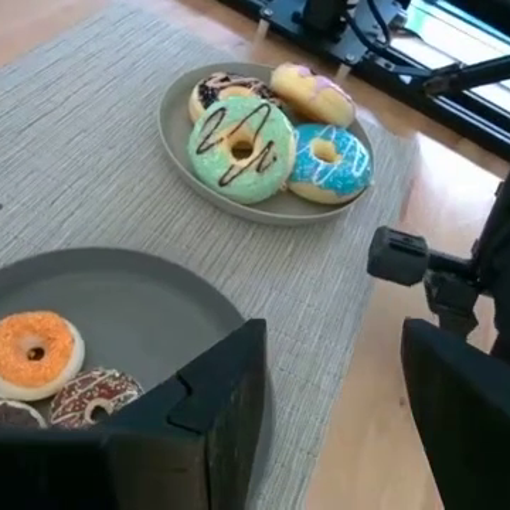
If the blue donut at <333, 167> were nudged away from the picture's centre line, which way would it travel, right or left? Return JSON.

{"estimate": "right"}

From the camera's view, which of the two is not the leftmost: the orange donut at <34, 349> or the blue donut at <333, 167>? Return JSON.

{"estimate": "the blue donut"}

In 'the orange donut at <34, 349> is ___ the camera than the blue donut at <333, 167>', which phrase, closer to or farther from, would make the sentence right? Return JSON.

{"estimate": "closer to"}

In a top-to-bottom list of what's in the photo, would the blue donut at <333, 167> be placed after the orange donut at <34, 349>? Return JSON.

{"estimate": "no"}

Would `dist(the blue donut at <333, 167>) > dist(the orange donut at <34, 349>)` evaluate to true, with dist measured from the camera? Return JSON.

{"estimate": "yes"}

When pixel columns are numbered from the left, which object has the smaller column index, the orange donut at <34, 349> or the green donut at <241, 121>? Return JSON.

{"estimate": "the orange donut"}

